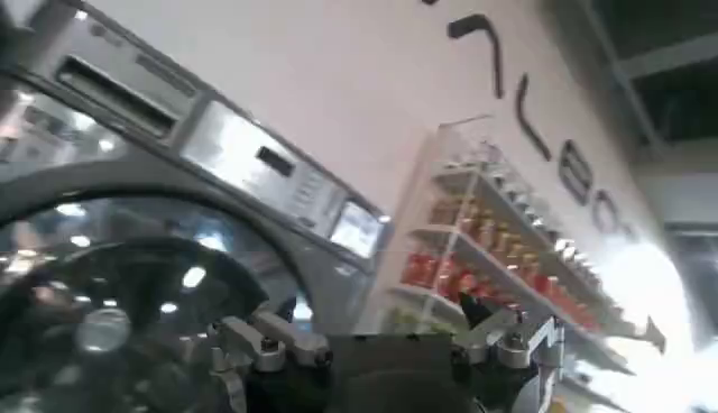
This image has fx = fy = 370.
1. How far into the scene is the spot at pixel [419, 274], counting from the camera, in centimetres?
174.7 centimetres
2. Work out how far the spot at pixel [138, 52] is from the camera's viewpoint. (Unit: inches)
20.7 inches
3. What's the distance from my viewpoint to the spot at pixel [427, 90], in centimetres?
213.1 centimetres
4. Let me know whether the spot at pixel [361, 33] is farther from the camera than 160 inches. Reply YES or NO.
NO
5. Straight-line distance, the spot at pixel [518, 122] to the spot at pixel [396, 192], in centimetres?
135.5 centimetres
